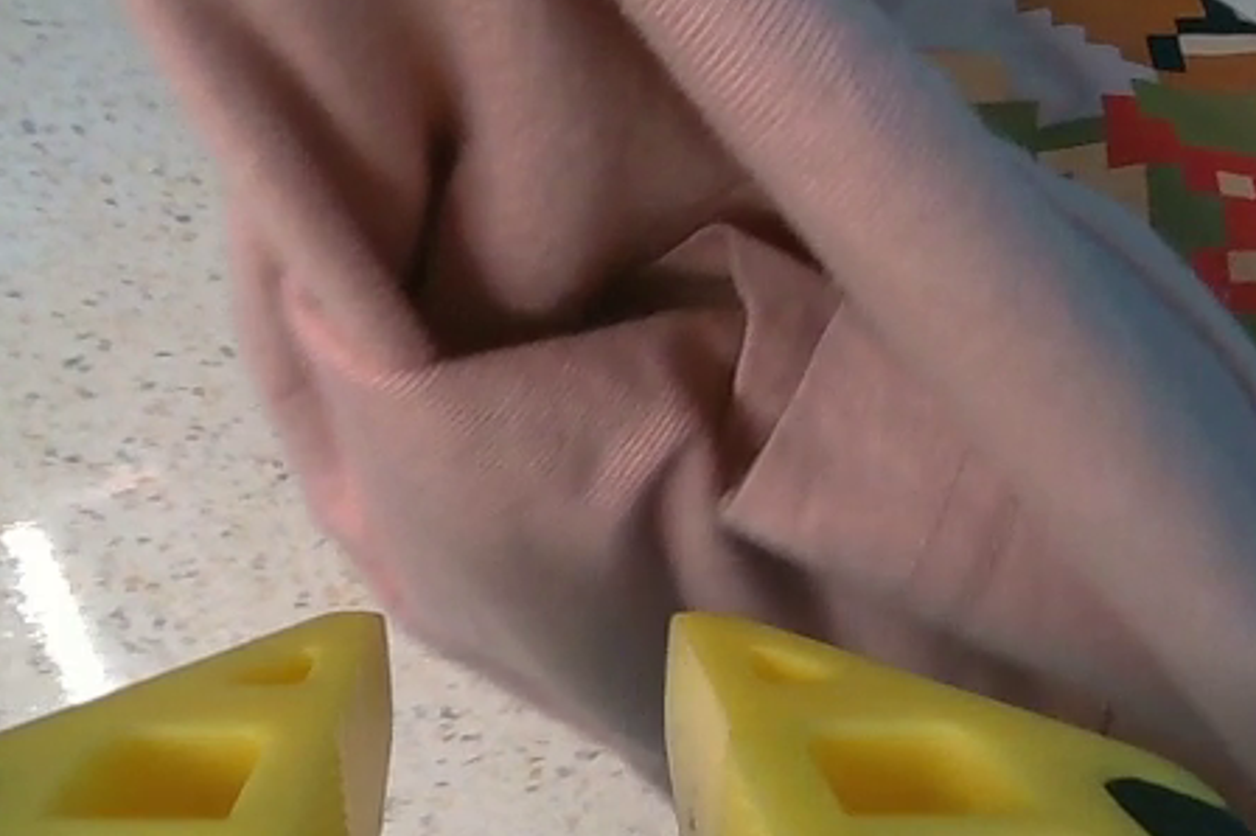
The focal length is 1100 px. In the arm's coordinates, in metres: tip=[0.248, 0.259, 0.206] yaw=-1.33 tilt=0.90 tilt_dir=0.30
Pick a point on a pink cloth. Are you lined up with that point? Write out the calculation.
Pink cloth: pixel (660, 295)
Where the gripper would land if lowered vertically: (551, 691)
Offset right in the picture ≈ 0.015 m
Offset up in the picture ≈ 0.043 m
Picture right, in the arm's axes = (cos(yaw), sin(yaw)) = (cos(-1.33), sin(-1.33)) = (0.238, -0.971)
Picture up, in the arm's axes = (-sin(yaw), cos(yaw)) = (0.971, 0.238)
Move = offset right × picture right + offset up × picture up = 0.015 × (0.238, -0.971) + 0.043 × (0.971, 0.238) = (0.045, -0.004) m
New position = tip + move = (0.248, 0.259) + (0.045, -0.004) = (0.293, 0.255) m
Distance to move = √(0.045² + (-0.004)²) = 0.045 m
Lined up (within 0.02 m)? 0.045 ≥ 0.02, so no
